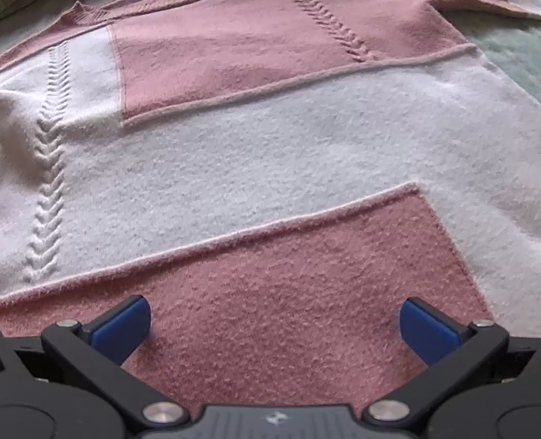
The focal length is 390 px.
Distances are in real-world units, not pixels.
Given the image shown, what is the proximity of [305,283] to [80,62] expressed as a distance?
10.73 inches

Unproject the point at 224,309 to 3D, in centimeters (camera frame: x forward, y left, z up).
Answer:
(15.6, 1.9, -3.7)

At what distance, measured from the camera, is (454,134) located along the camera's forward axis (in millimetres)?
214

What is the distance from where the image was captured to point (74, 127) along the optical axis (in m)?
0.222

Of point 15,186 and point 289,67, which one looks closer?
point 15,186

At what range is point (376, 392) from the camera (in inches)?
5.42

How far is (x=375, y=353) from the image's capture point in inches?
5.80

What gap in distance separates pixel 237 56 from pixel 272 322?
0.195m

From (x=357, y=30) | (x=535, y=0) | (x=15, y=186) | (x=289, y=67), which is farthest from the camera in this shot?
(x=535, y=0)

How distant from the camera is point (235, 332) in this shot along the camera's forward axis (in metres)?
0.151

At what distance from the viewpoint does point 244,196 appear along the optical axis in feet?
0.630

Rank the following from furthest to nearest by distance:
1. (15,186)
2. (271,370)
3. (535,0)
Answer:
(535,0)
(15,186)
(271,370)

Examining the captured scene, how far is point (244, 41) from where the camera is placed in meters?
0.276

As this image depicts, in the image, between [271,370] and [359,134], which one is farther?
[359,134]

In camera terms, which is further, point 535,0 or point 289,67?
point 535,0

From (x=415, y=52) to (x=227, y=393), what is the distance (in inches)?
10.60

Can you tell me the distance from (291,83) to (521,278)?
0.183 m

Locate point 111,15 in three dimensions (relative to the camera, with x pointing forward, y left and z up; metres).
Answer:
(0.342, 0.171, 0.217)

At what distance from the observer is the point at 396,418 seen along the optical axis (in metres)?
0.059

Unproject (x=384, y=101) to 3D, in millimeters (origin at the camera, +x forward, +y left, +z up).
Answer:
(232, -73, 76)

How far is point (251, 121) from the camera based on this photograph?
0.224m

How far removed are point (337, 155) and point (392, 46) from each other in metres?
0.133

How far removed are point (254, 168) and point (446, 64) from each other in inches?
7.02
